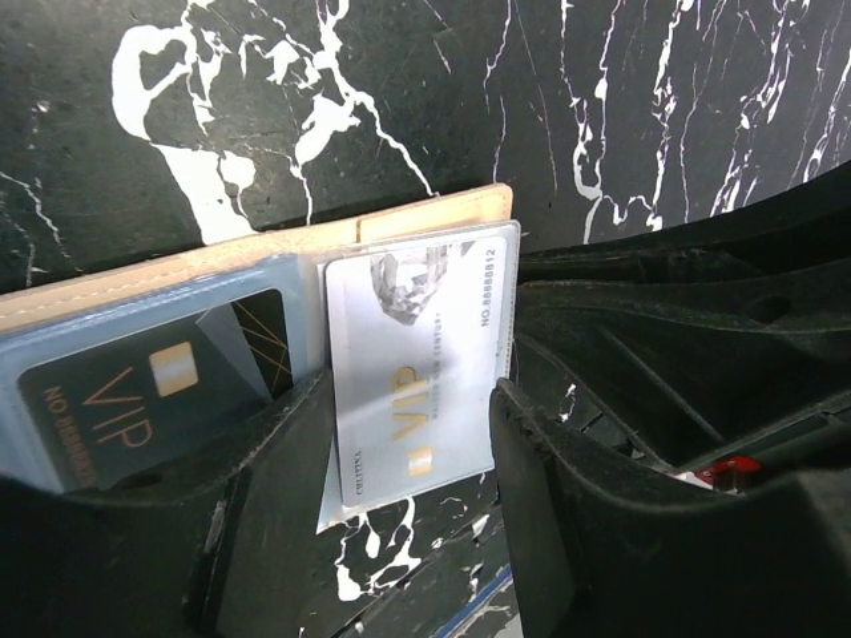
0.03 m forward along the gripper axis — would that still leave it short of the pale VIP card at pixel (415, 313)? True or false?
False
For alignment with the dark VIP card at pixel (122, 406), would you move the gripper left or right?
Left
